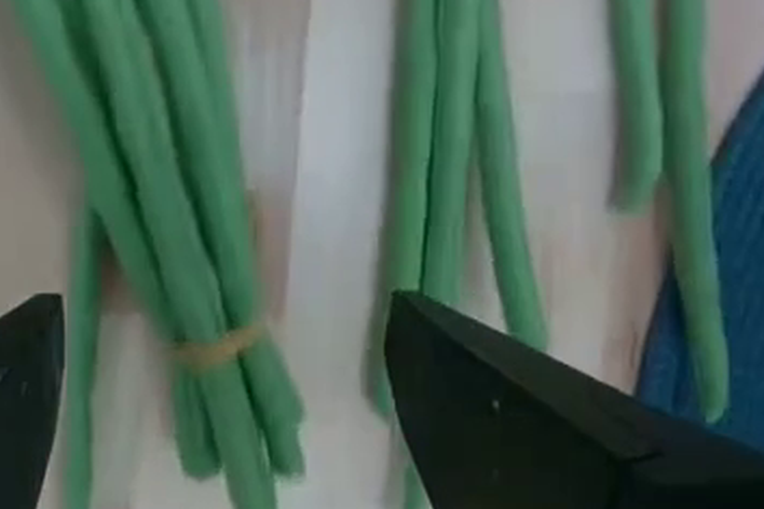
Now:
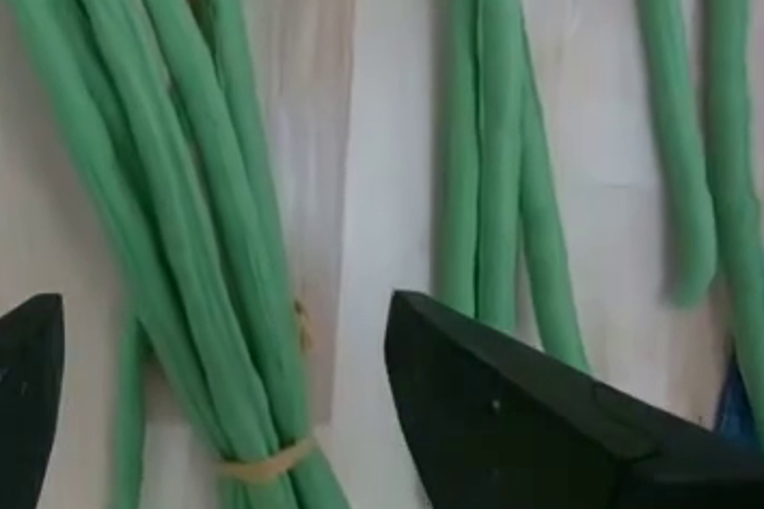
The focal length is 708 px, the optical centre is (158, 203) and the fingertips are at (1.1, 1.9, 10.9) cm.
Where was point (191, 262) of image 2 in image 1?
[151, 172]
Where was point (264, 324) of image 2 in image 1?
[220, 226]
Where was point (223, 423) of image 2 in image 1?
[175, 309]
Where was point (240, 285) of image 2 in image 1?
[199, 194]
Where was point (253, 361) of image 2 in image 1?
[209, 258]
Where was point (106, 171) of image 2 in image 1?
[66, 70]
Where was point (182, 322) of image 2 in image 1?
[140, 224]
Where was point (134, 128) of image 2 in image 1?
[95, 29]
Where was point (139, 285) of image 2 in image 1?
[97, 181]
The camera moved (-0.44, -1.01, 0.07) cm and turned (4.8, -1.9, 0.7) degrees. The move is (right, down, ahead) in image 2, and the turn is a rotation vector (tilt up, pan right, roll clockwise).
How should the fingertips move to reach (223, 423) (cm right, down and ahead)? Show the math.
Same point in image 1: (175, 309)
Lens distortion: small
With the camera's turn undone = (175, 309) rotated by (-4.8, 1.9, -0.7) degrees = (201, 370)
Disparity in y = 370 − 423 = -53 px
Pixels from centre = 370 − 203 = 167 px
Depth = (focal length × move down − pixels from centre × move ahead) ÷ disparity = (708 × (-1.01) − 167 × 0.07) ÷ (-53) = (-715.08 − 11.69) ÷ (-53) = -726.77 ÷ (-53) = 13.7 cm
Right of the camera = (x − centre x) × depth ÷ focal length = (223 − 158) × 13.7 ÷ 708 = 1.3 cm
Down from the camera = (y − centre y) × depth ÷ focal length = (423 − 203) × 13.7 ÷ 708 = 4.3 cm
Offset = (right, down, depth) − fingertips = (1.3, 4.3, 13.7) − (1.1, 1.9, 10.9) = (0.2, 2.4, 2.8) cm
Is that point where the fingertips would close? no
